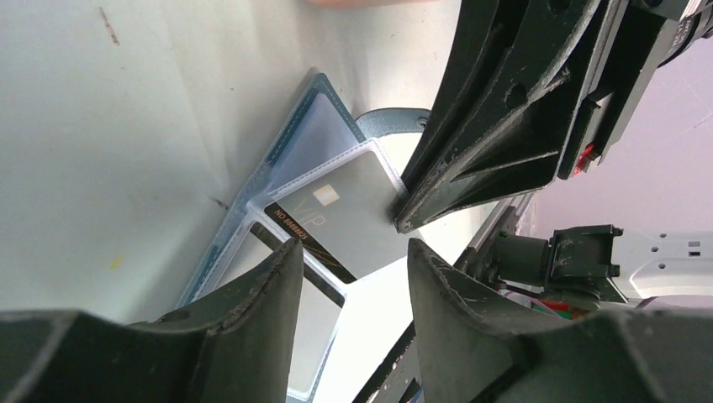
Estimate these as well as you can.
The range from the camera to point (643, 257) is 362 mm.
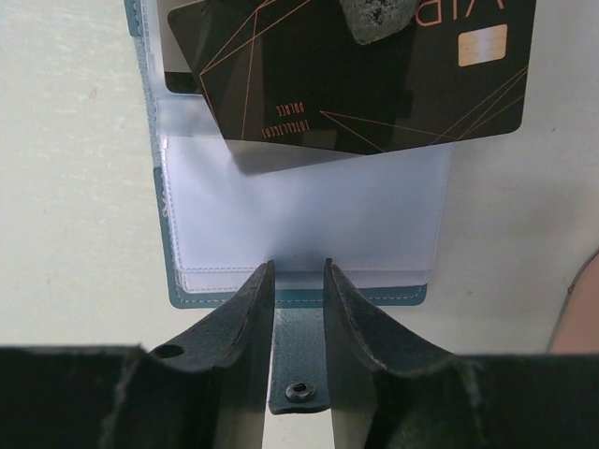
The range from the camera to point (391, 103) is 108 mm.
